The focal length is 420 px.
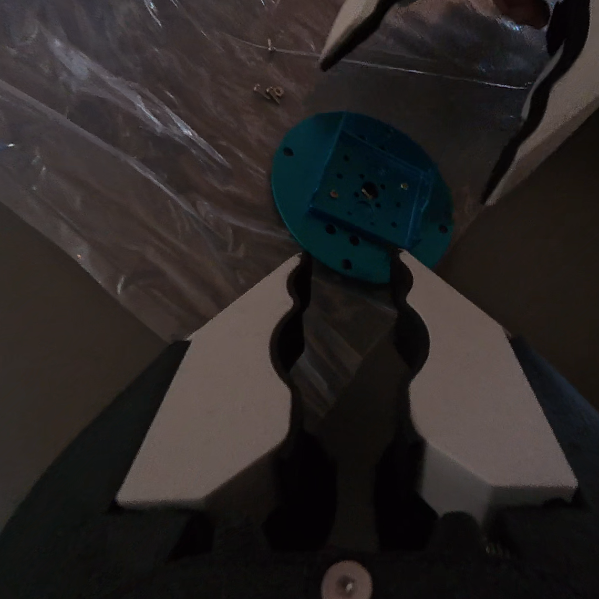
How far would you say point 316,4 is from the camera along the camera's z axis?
19.6 cm

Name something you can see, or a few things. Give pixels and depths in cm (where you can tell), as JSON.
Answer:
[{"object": "clear plastic bag", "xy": [70, 36]}, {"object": "round blue metal disc", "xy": [346, 249], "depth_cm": 16.1}]

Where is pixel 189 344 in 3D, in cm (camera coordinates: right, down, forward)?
(-2.3, 1.0, 9.7)

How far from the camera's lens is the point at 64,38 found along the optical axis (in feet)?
0.507

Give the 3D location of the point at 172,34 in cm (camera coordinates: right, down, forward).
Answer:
(-4.7, -10.2, 17.0)

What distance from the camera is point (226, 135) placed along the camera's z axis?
166 mm

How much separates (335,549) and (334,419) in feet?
0.133

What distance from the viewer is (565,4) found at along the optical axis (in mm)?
191

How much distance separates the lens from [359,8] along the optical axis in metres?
0.159

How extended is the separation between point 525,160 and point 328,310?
0.101 m

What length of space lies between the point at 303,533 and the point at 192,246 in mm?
101

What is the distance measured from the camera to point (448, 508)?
6.8cm

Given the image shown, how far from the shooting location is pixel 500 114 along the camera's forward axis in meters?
0.214

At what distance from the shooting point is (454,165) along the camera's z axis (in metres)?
0.195

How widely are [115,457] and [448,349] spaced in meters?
0.065
